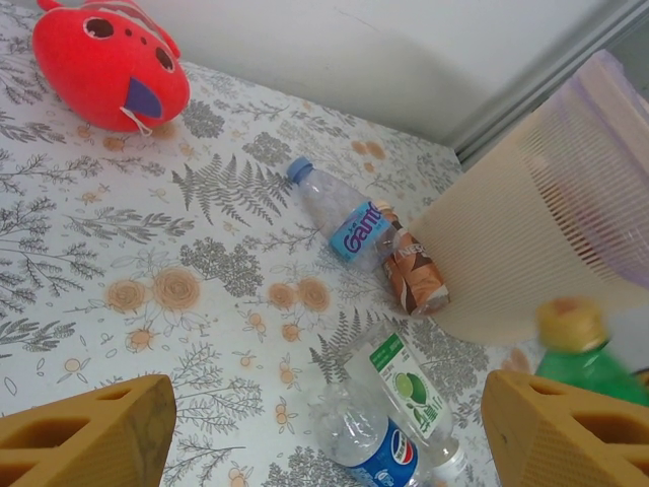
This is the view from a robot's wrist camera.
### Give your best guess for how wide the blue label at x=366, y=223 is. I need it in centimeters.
3.8

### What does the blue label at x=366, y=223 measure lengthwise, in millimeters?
69

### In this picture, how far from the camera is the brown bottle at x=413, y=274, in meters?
0.473

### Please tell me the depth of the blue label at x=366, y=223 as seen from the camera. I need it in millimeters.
445

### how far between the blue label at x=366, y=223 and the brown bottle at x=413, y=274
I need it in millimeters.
88

